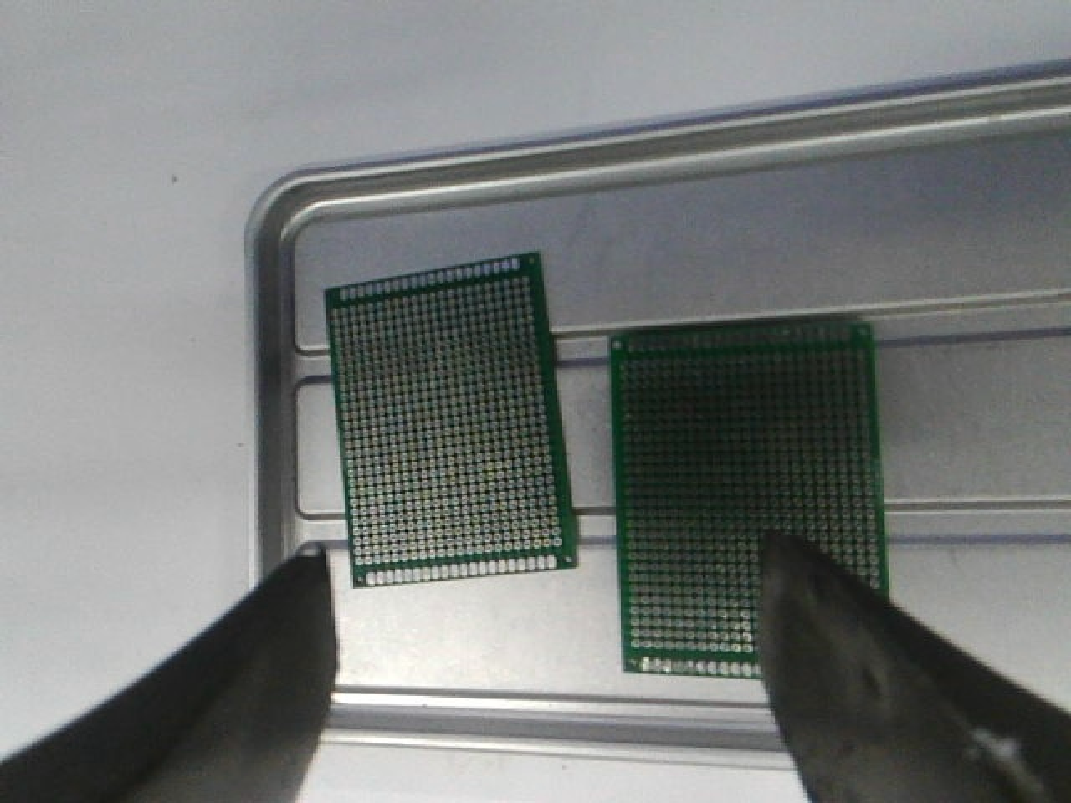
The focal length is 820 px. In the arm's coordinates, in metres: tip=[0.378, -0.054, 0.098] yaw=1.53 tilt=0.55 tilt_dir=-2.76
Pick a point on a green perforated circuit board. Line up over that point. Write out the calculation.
Green perforated circuit board: at (745, 425)
Where the gripper would land: (637, 560)
Offset right in the image ~ 0.027 m
Offset up in the image ~ 0.032 m
Image right, in the arm's axes = (cos(yaw), sin(yaw)) = (cos(1.53), sin(1.53)) = (0.041, 0.999)
Image up, in the arm's axes = (-sin(yaw), cos(yaw)) = (-0.999, 0.041)
Move = offset right * image right + offset up * image up = 0.027 * (0.041, 0.999) + 0.032 * (-0.999, 0.041) = (-0.031, 0.028) m
Target = tip + move = (0.378, -0.054) + (-0.031, 0.028) = (0.347, -0.026) m
Distance to move = sqrt((-0.031)**2 + 0.028**2) = 0.042 m
Lined up to begin with (within 0.02 m)? 0.042 >= 0.02, so no
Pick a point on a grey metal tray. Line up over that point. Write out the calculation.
Grey metal tray: at (901, 209)
Where the gripper would land: (637, 560)
Offset right in the image ~ 0.065 m
Offset up in the image ~ 0.081 m
Image right, in the arm's axes = (cos(yaw), sin(yaw)) = (cos(1.53), sin(1.53)) = (0.041, 0.999)
Image up, in the arm's axes = (-sin(yaw), cos(yaw)) = (-0.999, 0.041)
Move = offset right * image right + offset up * image up = 0.065 * (0.041, 0.999) + 0.081 * (-0.999, 0.041) = (-0.078, 0.068) m
Target = tip + move = (0.378, -0.054) + (-0.078, 0.068) = (0.300, 0.014) m
Distance to move = sqrt((-0.078)**2 + 0.068**2) = 0.103 m
Lined up to begin with (within 0.02 m)? 0.103 >= 0.02, so no
